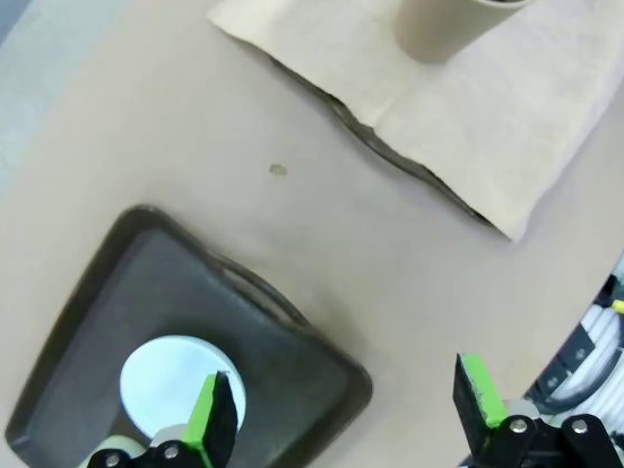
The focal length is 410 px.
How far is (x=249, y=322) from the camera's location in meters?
0.378

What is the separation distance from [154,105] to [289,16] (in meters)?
0.152

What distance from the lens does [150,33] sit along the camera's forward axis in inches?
13.86

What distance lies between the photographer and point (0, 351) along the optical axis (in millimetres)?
385

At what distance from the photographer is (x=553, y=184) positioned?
0.372m

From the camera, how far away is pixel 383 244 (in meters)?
0.376

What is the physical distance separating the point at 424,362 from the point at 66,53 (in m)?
1.511

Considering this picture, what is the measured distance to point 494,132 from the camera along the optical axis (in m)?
0.353

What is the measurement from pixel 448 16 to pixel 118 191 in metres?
0.325

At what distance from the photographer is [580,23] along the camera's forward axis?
0.341 meters

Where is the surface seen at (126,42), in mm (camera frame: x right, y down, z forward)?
(-187, -191, 352)

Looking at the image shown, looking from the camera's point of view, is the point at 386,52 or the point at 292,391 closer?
the point at 386,52

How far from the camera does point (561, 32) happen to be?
1.128 feet

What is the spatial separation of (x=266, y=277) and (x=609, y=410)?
0.671 metres

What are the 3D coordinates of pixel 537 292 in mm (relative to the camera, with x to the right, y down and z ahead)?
(235, 61, 382)
